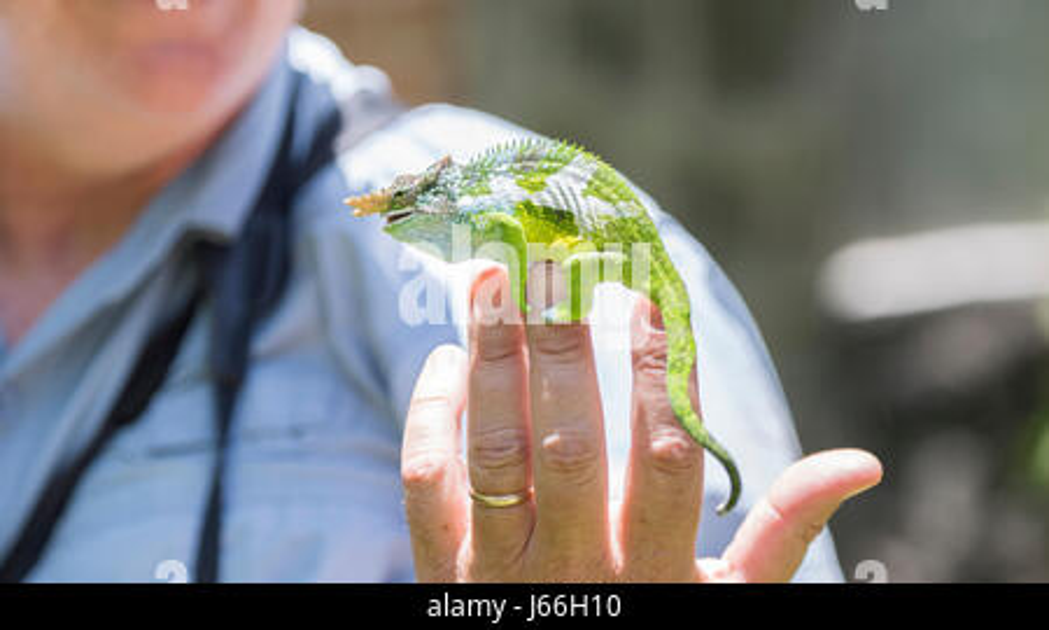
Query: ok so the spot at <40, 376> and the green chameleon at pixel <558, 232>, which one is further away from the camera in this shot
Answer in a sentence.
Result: The spot at <40, 376> is further.
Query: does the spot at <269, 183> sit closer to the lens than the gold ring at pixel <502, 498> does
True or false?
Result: False.
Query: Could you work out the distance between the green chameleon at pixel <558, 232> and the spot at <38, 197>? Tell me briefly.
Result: Approximately 37.8cm.
